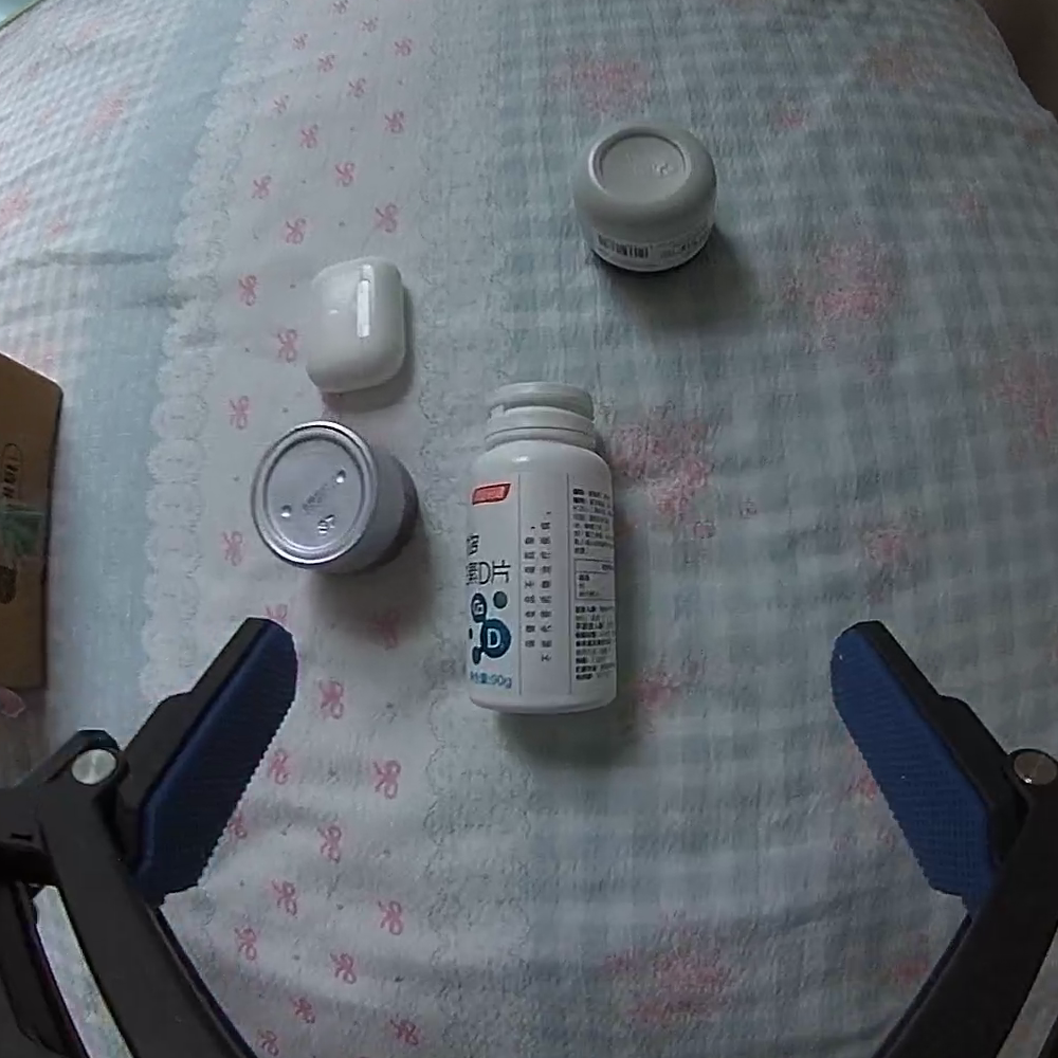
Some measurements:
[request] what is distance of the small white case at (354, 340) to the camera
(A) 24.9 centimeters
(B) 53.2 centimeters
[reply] A
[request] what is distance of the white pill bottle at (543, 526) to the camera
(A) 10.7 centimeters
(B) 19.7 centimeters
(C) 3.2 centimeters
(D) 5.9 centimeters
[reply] B
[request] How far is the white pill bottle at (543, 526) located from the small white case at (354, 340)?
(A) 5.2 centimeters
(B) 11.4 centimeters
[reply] B
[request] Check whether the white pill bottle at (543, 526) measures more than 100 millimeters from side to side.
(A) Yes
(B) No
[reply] B
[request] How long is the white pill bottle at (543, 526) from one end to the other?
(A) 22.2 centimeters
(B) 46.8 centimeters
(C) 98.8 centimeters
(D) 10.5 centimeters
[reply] D
